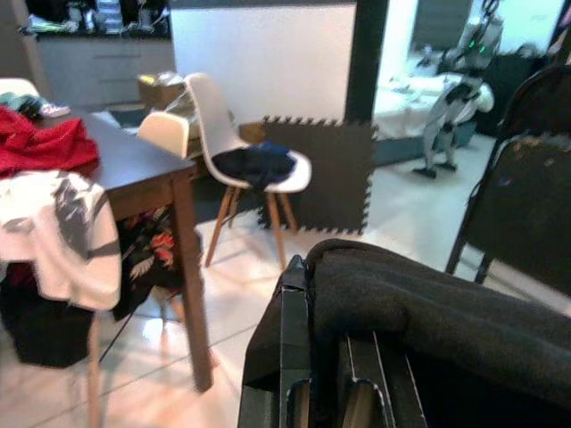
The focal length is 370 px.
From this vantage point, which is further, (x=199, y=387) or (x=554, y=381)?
(x=199, y=387)

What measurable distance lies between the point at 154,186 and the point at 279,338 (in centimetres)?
69.0

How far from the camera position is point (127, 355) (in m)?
1.098

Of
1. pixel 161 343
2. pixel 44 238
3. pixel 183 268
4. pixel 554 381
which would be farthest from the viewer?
pixel 161 343

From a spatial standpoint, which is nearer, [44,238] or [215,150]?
[44,238]

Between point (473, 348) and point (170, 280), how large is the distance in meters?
0.838

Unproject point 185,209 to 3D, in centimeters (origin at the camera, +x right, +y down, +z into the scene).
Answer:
(-21.7, -0.9, 76.4)

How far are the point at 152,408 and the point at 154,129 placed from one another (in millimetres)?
736

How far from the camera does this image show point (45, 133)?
689mm

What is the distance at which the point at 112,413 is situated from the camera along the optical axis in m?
0.945

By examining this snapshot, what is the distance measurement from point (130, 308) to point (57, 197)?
0.294 meters

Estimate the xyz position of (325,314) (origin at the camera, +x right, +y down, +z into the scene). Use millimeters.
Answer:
(7, 20, 71)

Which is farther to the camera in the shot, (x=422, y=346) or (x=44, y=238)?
(x=44, y=238)

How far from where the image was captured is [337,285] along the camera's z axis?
7.5cm

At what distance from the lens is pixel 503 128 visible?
1.043 meters

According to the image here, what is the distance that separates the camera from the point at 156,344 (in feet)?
3.733

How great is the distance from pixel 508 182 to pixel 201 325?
91.9 cm

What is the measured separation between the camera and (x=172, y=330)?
1192 millimetres

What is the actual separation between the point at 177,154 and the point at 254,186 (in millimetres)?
415

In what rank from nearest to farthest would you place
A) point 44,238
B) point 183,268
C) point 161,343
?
point 44,238 → point 183,268 → point 161,343

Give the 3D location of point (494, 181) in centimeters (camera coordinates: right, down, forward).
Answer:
(59.6, -9.2, 104.6)

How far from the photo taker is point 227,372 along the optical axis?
1.058 m

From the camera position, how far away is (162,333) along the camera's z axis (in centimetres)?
117.5
